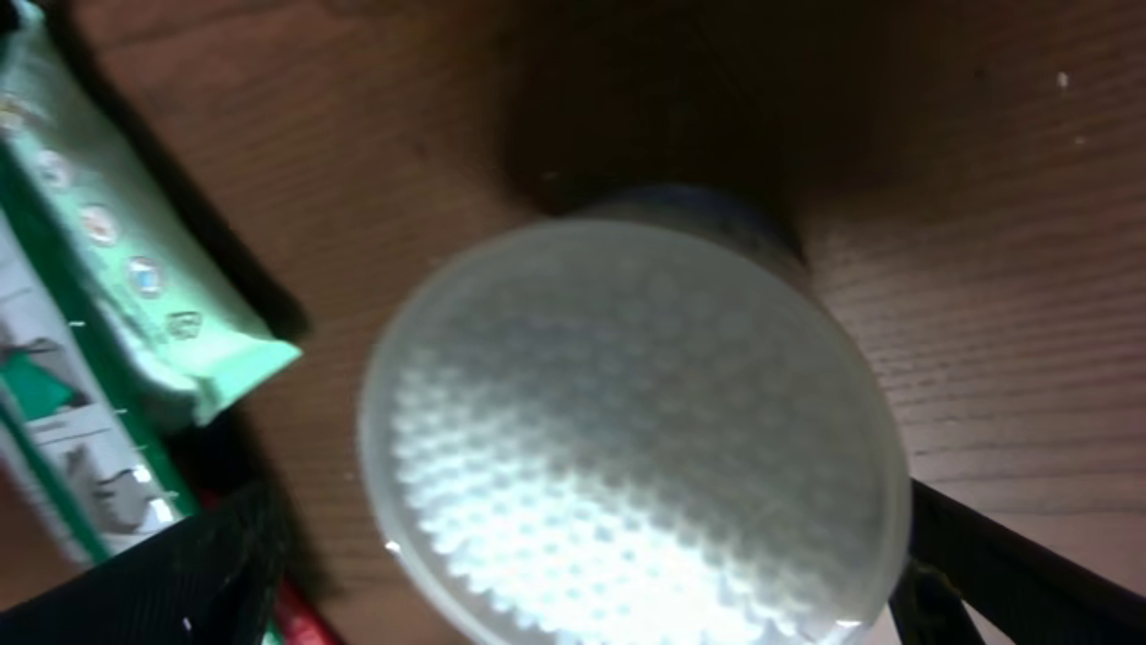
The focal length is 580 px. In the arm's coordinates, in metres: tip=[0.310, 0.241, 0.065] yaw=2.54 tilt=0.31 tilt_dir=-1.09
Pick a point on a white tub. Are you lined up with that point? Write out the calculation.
White tub: at (627, 430)
Spot straight below the gripper: (566, 533)
Error right in the picture ~ 0.011 m
Error up in the picture ~ 0.023 m
Picture right, in the arm's axes = (cos(yaw), sin(yaw)) = (cos(2.54), sin(2.54)) = (-0.824, 0.566)
Picture up, in the arm's axes = (-sin(yaw), cos(yaw)) = (-0.566, -0.824)
Move = error right * picture right + error up * picture up = 0.011 * (-0.824, 0.566) + 0.023 * (-0.566, -0.824) = (-0.022, -0.013) m
Target = tip + move = (0.310, 0.241) + (-0.022, -0.013) = (0.288, 0.228) m
Length of the move = sqrt((-0.022)**2 + (-0.013)**2) = 0.026 m
Lined up (within 0.02 m)? 0.026 >= 0.02, so no
